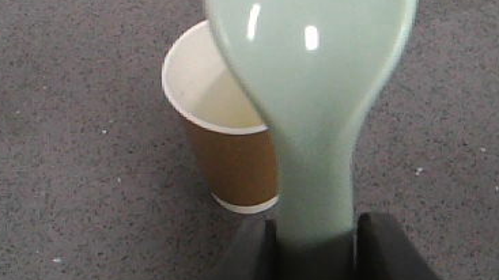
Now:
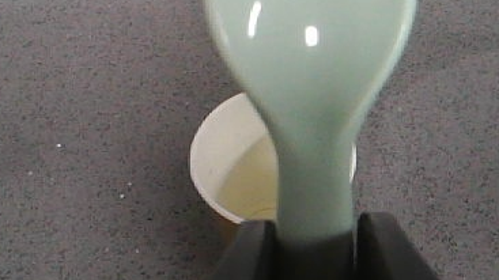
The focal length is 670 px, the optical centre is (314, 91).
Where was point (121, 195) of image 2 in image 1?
[103, 130]
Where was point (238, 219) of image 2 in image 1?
[207, 128]
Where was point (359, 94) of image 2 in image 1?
moved
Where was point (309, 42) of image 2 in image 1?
moved
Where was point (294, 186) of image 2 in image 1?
moved
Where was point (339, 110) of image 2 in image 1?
moved
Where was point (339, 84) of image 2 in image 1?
moved
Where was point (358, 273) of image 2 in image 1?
on the gripper
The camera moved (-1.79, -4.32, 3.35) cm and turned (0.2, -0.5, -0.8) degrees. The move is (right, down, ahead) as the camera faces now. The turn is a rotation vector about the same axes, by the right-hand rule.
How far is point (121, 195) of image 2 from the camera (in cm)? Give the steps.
In image 1: (103, 130)
Lens distortion: small
With the camera's turn undone = (103, 130) rotated by (-0.2, 0.5, 0.8) degrees = (109, 129)
Disparity in y = 129 - 195 = -66 px
Pixels from centre = 129 - 91 = 38 px
Depth = (focal length * move down - pixels from centre * move ahead) / disparity = (670 * (-4.32) - 38 * 3.35) / (-66) = (-2894.4 - 127.3) / (-66) = -3021.7 / (-66) = 45.8 cm
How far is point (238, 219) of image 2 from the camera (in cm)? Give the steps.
In image 1: (207, 128)
Lens distortion: small
With the camera's turn undone = (207, 128) rotated by (-0.2, 0.5, 0.8) degrees = (212, 129)
Disparity in y = 129 - 219 = -90 px
Pixels from centre = 129 - 91 = 38 px
Depth = (focal length * move down - pixels from centre * move ahead) / disparity = (670 * (-4.32) - 38 * 3.35) / (-90) = (-2894.4 - 127.3) / (-90) = -3021.7 / (-90) = 33.6 cm
